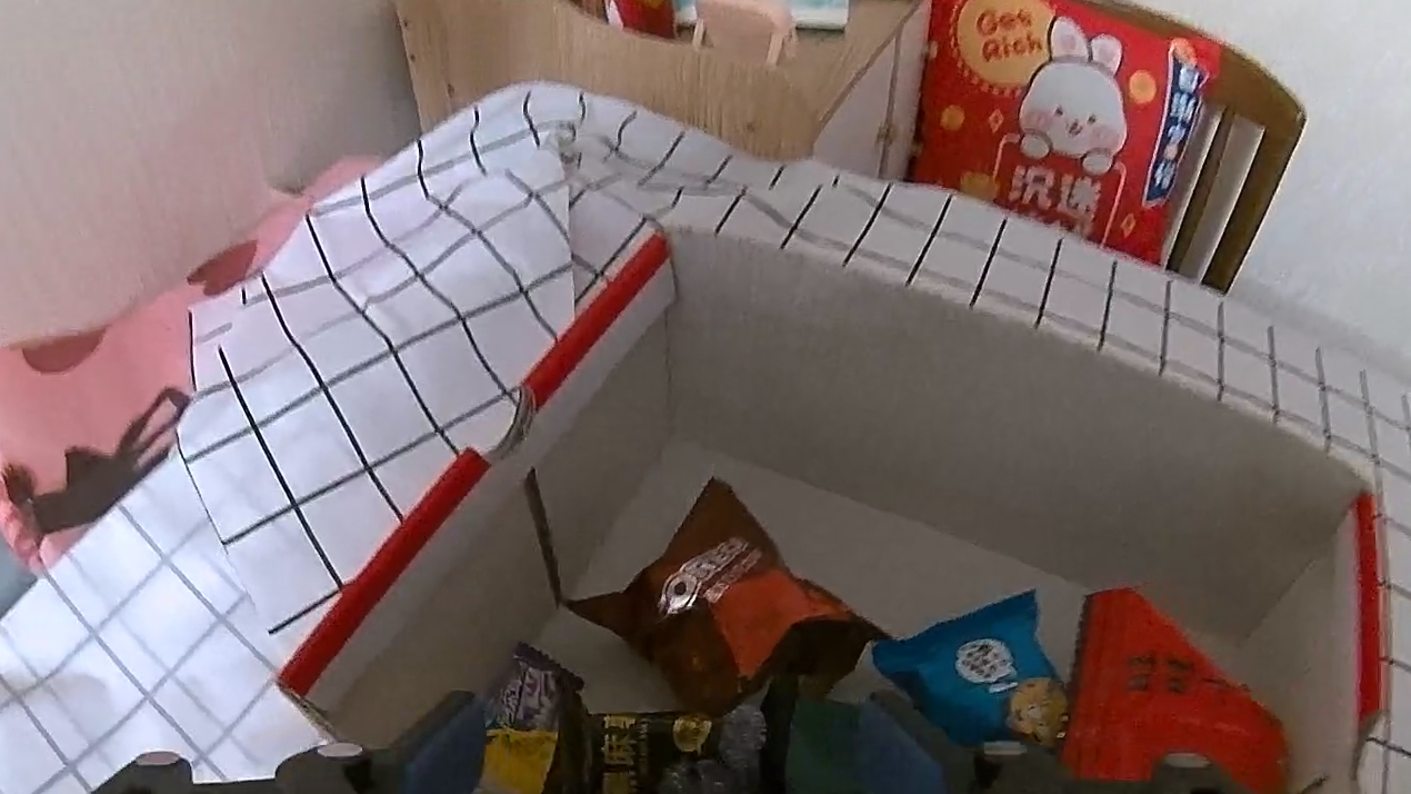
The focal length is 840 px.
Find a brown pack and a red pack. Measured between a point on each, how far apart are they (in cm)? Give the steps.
Brown pack: pixel (716, 612), depth ≈ 25.9 cm
Red pack: pixel (1061, 115), depth ≈ 78.6 cm
Difference in the image plane ≈ 63.1 cm
Depth difference = 78.6 - 25.9 = 52.7 cm
Total distance = √(difference in the image plane² + depth difference²) = √(63.1² + 52.7²) = 82.2 cm
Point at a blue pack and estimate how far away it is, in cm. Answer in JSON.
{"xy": [981, 677], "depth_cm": 25.9}
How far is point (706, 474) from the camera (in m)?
0.356
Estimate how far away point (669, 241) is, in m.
0.298
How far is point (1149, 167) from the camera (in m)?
0.792
